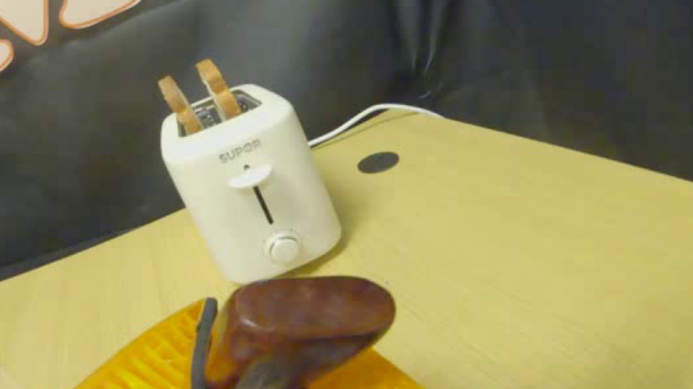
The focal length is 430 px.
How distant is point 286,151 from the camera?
1.069 feet

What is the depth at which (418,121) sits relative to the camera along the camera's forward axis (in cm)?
63.3

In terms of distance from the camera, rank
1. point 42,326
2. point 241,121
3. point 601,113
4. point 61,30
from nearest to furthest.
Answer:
point 241,121, point 42,326, point 61,30, point 601,113

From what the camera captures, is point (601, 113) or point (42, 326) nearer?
point (42, 326)

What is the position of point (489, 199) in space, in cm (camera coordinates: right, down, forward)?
(14.6, 0.9, 40.9)

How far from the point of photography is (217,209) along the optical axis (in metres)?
0.327

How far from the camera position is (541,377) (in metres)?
0.222

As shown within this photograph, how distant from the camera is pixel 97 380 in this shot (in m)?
0.082

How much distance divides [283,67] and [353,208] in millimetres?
319

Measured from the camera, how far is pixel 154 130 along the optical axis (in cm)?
61.1

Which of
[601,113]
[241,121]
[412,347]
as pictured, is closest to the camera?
[412,347]

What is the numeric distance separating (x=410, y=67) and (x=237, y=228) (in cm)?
53.3

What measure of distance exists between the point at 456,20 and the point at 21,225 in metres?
0.926

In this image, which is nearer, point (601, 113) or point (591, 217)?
point (591, 217)

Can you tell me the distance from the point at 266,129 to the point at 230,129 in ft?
0.097

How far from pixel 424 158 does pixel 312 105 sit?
0.244 metres

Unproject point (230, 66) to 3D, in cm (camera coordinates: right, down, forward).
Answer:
(-18.0, -23.0, 61.6)

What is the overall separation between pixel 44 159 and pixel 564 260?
0.715m

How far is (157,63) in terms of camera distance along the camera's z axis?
1.879ft

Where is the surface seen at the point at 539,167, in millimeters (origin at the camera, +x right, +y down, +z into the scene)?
(216, -25, 428)

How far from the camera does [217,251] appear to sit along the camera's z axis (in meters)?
0.358

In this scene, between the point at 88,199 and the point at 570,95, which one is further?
the point at 570,95

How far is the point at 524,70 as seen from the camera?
821mm
